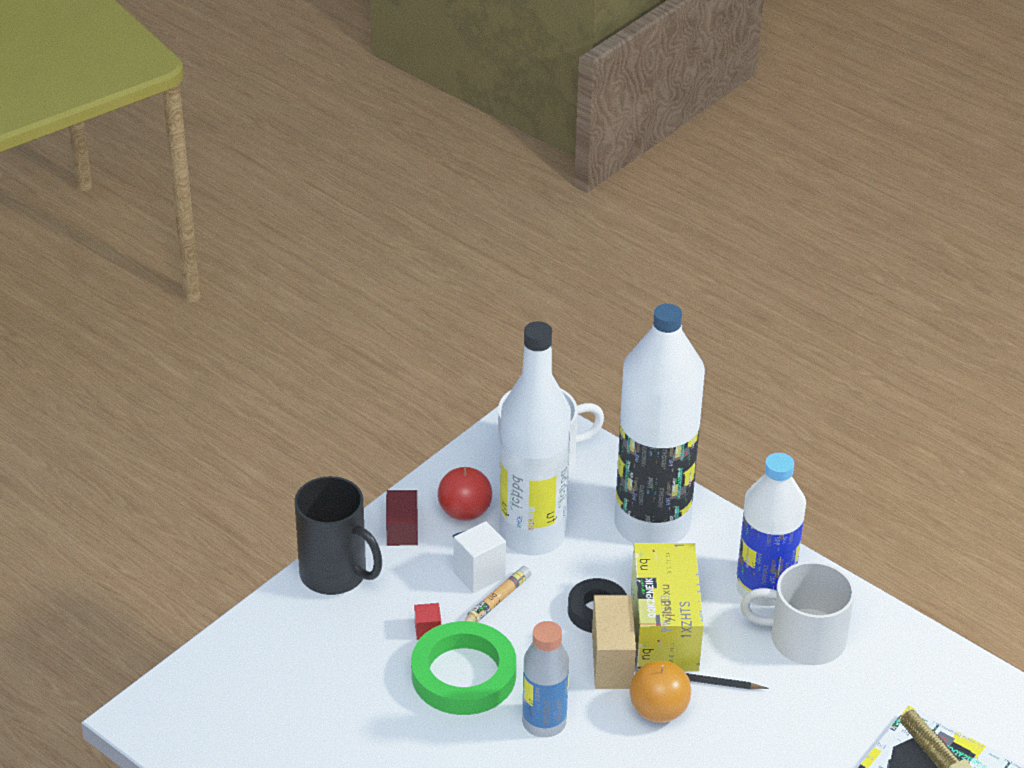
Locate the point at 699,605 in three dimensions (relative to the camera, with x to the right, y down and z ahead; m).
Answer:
(0.200, 0.236, 2.493)

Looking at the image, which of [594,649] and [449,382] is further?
[449,382]

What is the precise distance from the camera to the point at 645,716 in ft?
8.022

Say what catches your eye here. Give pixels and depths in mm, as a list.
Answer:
- pencil (724, 682): 2500 mm
- bottle (545, 682): 2391 mm

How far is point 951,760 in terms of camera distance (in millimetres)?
2275

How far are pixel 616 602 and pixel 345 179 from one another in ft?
6.021

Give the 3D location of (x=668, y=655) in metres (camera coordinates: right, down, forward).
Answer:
(0.167, 0.290, 2.502)

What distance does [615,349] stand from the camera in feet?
12.636

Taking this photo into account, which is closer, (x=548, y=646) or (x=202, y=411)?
(x=548, y=646)

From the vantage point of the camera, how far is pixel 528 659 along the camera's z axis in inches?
94.16

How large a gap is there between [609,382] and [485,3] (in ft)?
2.684

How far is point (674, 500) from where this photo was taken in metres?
2.615

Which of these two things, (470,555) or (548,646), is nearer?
(548,646)

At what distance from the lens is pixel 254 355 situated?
12.560 feet

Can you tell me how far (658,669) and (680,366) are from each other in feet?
1.061

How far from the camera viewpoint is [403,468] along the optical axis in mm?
3632

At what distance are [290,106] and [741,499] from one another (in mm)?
1290

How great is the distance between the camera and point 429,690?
246.4 centimetres
